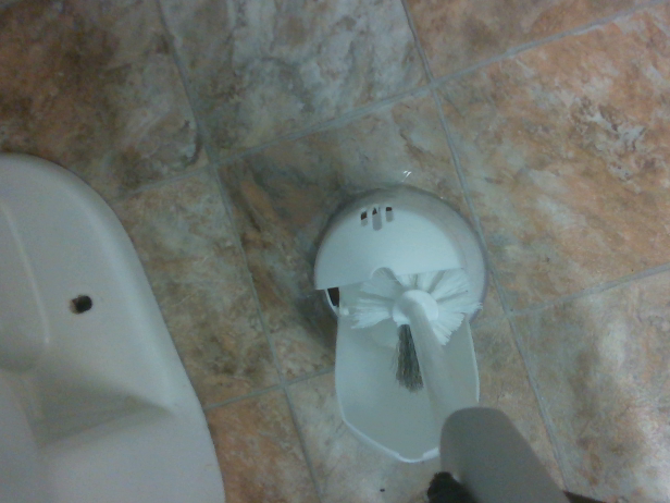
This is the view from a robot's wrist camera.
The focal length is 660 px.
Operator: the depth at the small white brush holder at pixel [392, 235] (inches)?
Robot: 14.6 inches
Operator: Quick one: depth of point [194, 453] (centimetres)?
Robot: 55.1 centimetres
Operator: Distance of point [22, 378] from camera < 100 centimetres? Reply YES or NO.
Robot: YES
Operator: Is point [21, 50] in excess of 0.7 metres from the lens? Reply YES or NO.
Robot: NO
